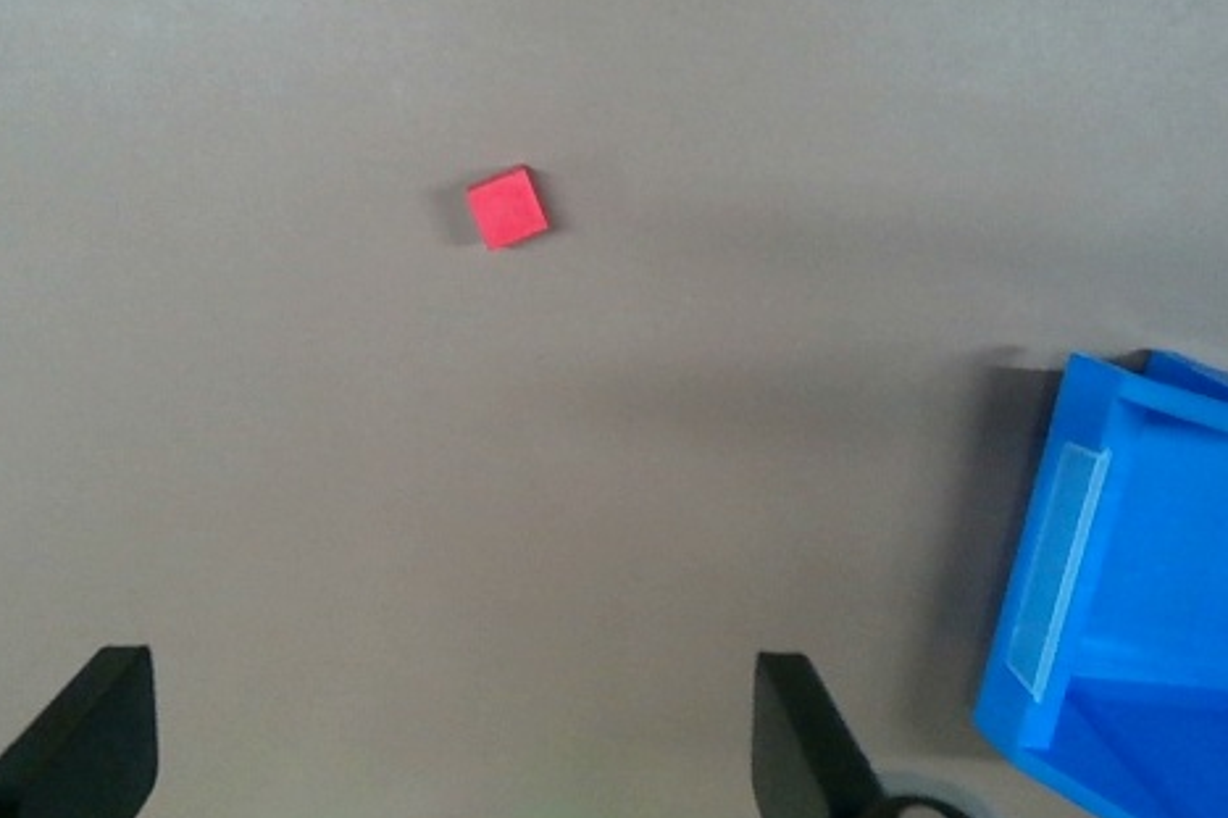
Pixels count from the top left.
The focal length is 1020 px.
Moving the small red cube at (503, 203) toward the blue bin at (1171, 674): is that a move to the left or to the right in this view? Answer: Right.
Is the small red cube at (503, 203) too wide to go between the gripper's fingers at their full opening of 2 cm? Return a boolean. Answer: True
To place the small red cube at (503, 203) at the blue bin at (1171, 674), would a person move it down or up in the picture? Answer: Down.
